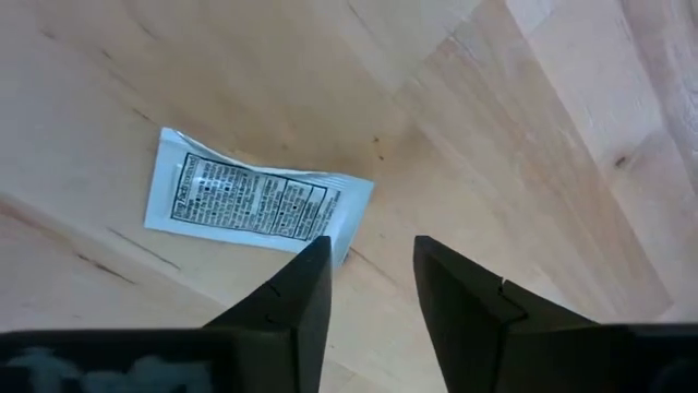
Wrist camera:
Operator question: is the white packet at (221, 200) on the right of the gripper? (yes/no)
No.
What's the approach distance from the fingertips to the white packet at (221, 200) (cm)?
Only counting the approach direction, the white packet at (221, 200) is forward of the fingertip plane by 0.6 centimeters.
